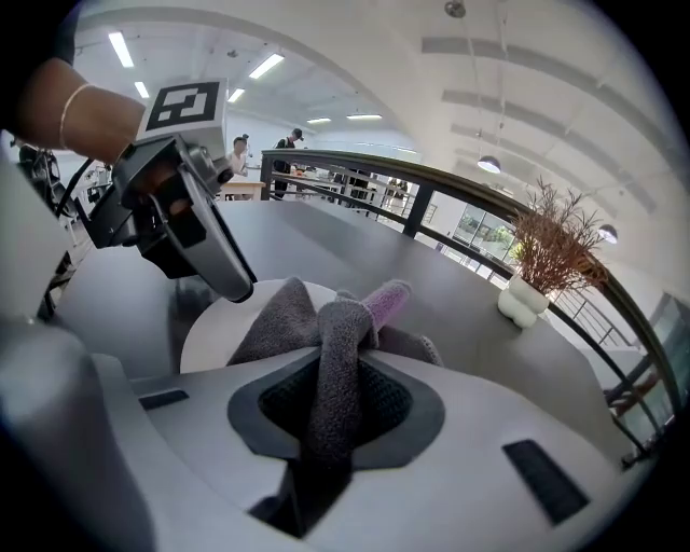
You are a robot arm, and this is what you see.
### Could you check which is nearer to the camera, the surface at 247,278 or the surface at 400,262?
That would be the surface at 247,278.

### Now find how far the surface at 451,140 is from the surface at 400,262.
Straight line: 599.4 cm.

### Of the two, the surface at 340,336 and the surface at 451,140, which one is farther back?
I'd go with the surface at 451,140.

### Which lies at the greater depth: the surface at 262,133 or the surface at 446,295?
The surface at 262,133, by depth.

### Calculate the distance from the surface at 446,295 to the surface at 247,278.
Somewhere around 30.0 cm.

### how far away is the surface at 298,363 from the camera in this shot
About 8.0 cm from the camera.

